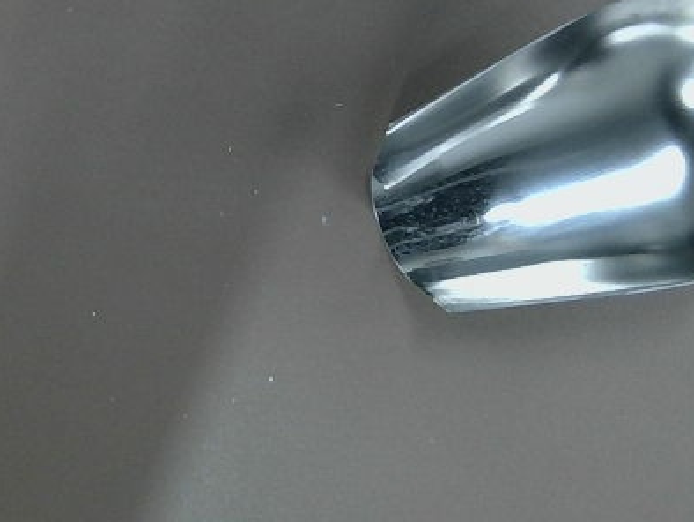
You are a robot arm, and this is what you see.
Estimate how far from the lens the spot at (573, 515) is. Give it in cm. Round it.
about 31 centimeters

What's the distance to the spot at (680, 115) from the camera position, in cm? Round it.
about 27 centimeters

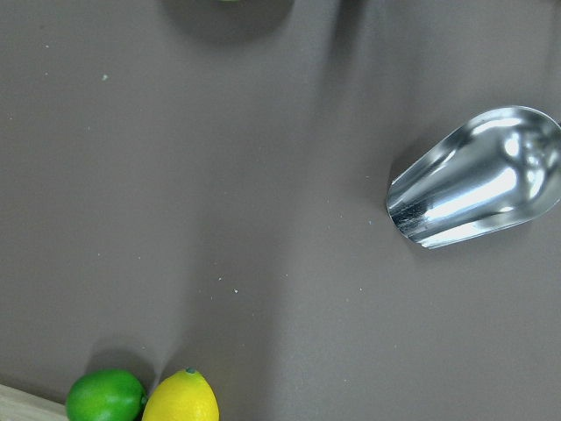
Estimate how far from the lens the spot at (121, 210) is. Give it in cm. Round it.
about 39 centimeters

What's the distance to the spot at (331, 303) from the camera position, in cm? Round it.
about 38 centimeters

